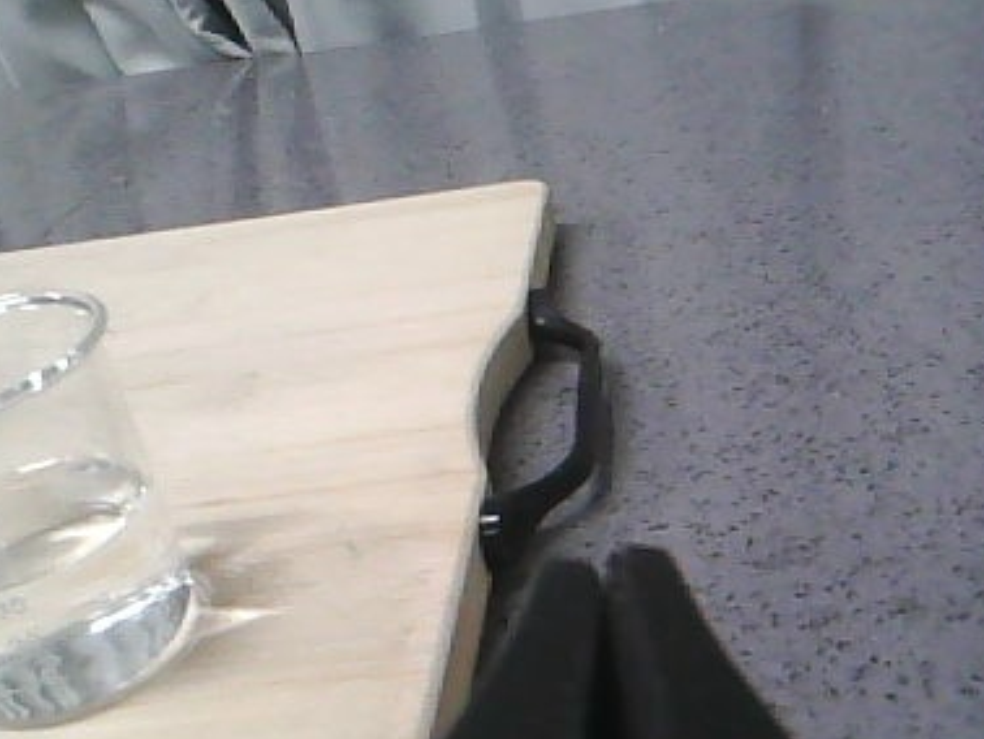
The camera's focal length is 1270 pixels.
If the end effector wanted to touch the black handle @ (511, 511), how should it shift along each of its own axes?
left 2.0 cm, down 6.3 cm, forward 13.4 cm
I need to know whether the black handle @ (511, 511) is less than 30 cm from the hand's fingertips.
yes
